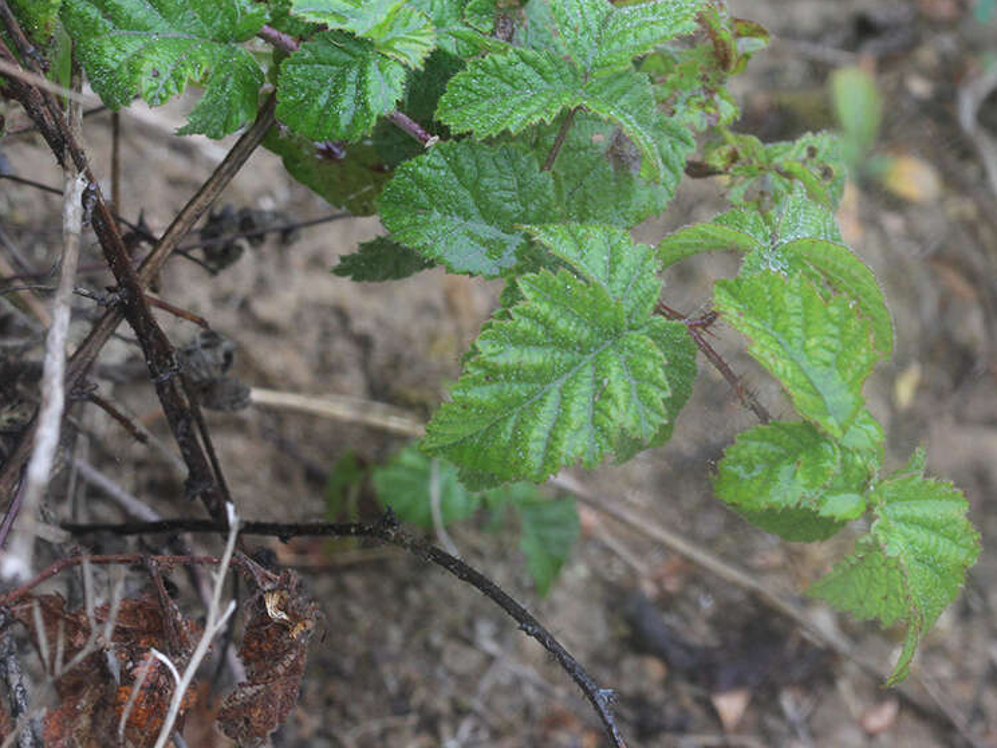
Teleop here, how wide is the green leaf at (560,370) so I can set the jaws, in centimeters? 3.9
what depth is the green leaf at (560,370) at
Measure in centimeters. 28.2
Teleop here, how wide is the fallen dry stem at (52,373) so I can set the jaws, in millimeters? 3
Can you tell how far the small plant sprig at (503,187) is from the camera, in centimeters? 30.3
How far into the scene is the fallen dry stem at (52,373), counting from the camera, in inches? 9.5
